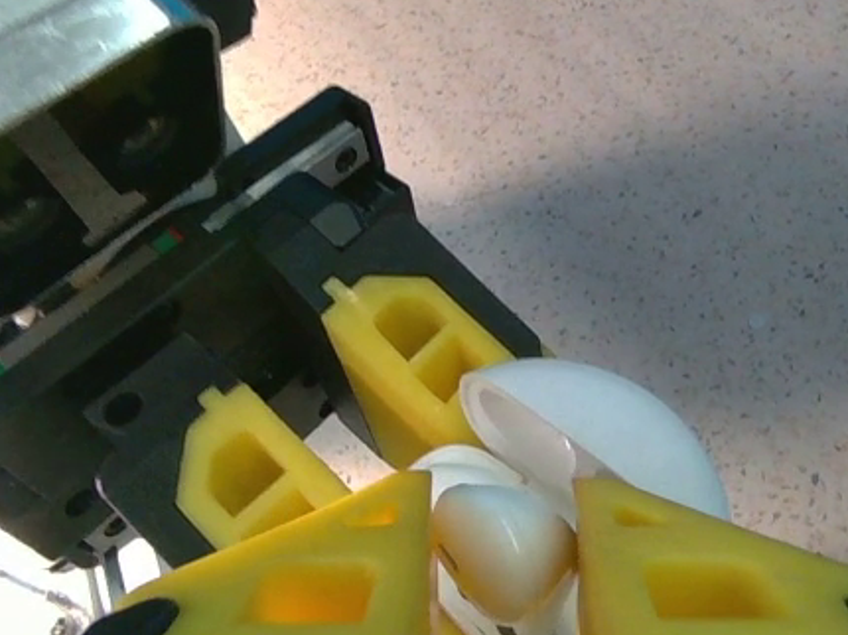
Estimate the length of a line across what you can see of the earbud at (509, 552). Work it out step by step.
Physical span ≈ 1.4 cm
Opposite edges: (465, 597), (553, 509)
Apparent span = √((553 - 465)² + (597 - 509)²) = 124 px
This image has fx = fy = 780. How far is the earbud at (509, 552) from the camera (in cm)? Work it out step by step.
Depth = focal length · physical span / apparent span = 780 · 1.4 / 124 = 8.8 cm
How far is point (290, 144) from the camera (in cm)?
15.7
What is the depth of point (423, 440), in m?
0.130
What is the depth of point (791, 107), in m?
0.401
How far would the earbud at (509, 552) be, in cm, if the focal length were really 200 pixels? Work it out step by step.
Depth = focal length · physical span / apparent span = 200 · 1.4 / 124 = 2.3 cm
